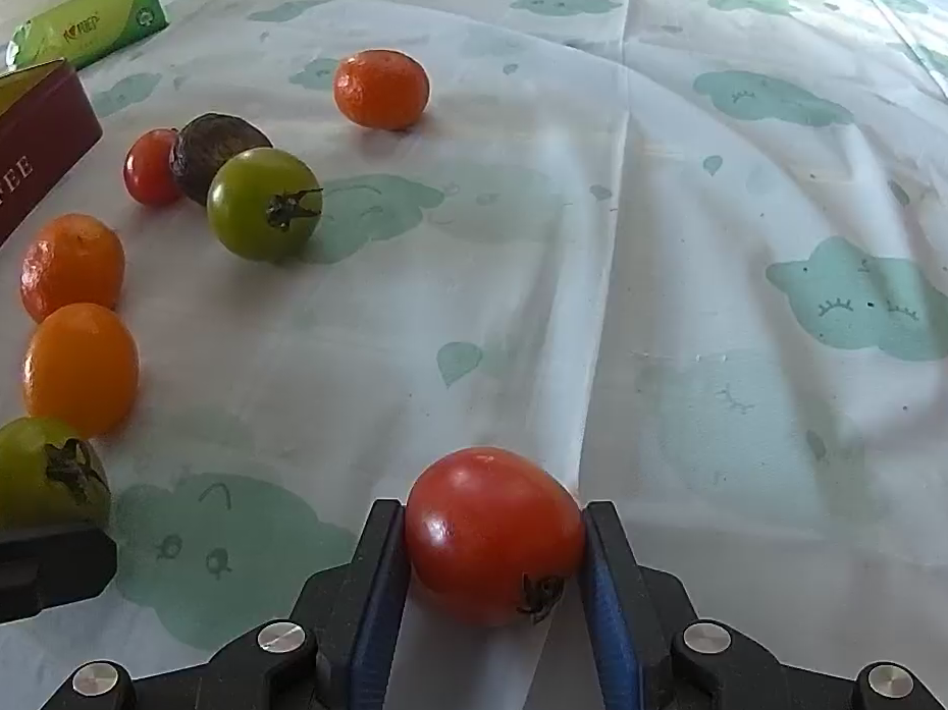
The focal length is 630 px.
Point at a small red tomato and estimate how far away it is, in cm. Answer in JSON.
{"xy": [489, 528], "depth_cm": 10.2}
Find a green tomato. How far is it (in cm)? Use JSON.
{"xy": [263, 206], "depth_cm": 17.4}
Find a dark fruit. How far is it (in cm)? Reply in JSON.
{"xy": [212, 137], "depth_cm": 20.6}
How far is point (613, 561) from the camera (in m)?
0.099
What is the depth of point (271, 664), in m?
0.072
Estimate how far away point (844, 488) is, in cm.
12.7
